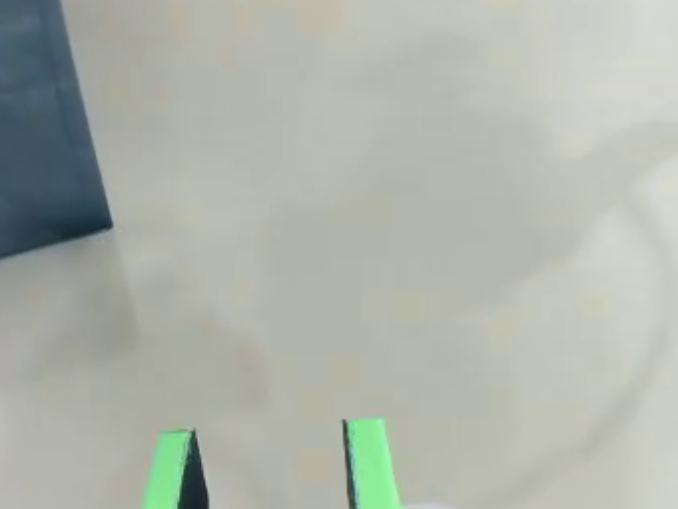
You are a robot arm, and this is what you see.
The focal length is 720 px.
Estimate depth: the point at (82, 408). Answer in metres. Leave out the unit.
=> 0.38
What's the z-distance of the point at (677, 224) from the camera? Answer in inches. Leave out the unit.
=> 21
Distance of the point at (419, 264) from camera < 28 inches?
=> yes
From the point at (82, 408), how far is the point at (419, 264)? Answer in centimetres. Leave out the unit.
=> 22
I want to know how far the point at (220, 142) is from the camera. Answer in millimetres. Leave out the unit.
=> 416
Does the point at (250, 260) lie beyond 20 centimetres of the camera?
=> yes
